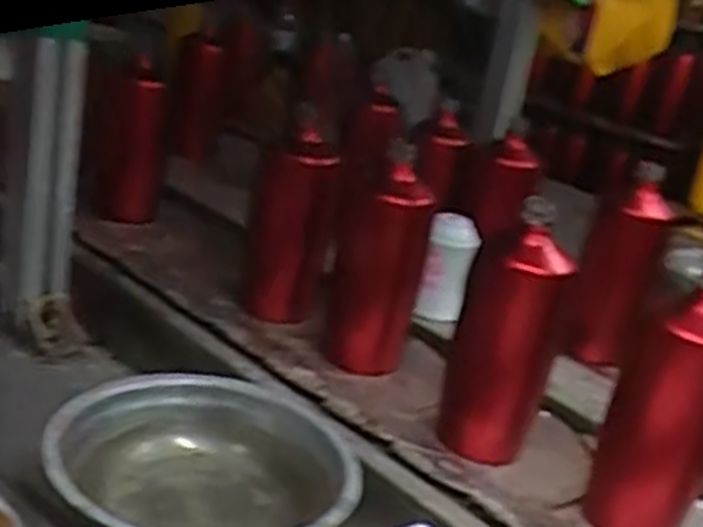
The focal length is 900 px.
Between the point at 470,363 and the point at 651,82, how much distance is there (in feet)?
4.618

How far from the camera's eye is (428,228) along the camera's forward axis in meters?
0.831

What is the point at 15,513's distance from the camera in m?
0.583

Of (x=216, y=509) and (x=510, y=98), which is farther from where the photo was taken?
(x=510, y=98)

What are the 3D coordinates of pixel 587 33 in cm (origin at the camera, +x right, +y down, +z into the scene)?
(32.5, -31.7, 122.5)

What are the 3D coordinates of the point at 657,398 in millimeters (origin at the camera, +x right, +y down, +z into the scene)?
(216, 95, 624)

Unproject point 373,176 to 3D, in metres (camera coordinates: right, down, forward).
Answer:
(0.023, -0.088, 0.901)

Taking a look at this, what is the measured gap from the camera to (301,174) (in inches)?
33.27

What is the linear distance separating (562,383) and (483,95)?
521 millimetres

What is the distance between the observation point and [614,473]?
0.644 m

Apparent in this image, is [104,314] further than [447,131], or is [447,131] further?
[447,131]

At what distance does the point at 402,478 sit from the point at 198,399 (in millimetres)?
179

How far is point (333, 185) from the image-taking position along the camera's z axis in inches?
34.93

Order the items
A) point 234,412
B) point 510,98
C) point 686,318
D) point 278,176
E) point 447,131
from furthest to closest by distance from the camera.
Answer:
1. point 510,98
2. point 447,131
3. point 278,176
4. point 234,412
5. point 686,318

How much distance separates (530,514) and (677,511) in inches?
4.23

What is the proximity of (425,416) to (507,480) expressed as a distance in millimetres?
82

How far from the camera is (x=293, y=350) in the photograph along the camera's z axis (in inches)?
34.13

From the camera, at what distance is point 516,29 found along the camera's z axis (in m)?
1.237

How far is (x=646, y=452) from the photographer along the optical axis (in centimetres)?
63.4

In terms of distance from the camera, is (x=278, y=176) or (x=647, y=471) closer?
(x=647, y=471)

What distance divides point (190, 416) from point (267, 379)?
10.2 centimetres

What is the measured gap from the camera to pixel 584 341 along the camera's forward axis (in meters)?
0.922

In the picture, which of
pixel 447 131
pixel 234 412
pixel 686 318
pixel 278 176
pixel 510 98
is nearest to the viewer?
pixel 686 318
